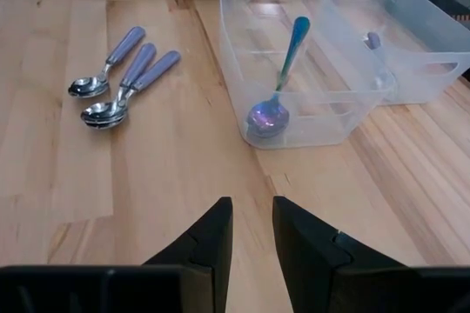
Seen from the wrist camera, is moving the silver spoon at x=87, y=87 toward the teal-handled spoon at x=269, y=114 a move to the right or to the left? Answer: Right
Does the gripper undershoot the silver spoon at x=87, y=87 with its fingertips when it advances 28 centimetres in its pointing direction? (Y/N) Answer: N
